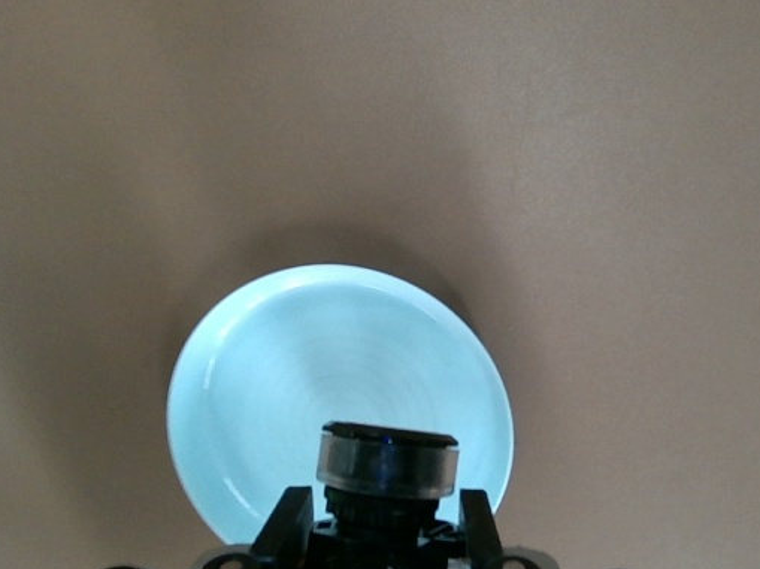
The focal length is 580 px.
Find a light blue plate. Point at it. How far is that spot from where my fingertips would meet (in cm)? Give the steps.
Where the fingertips would meet: at (389, 523), depth ≈ 16.4 cm
Light blue plate: at (309, 347), depth ≈ 30.7 cm
Ahead = object depth - fingertip depth = 30.7 - 16.4 = 14.3 cm
Right of the fingertips ≈ -5.2 cm
Down from the fingertips ≈ -4.2 cm
Distance = √(ahead² + right² + down²) = √(14.3² + (-5.2)² + (-4.2)²) = 15.8 cm
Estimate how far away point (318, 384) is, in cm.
31.3
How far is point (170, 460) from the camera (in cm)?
33.6
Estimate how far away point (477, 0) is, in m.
0.268
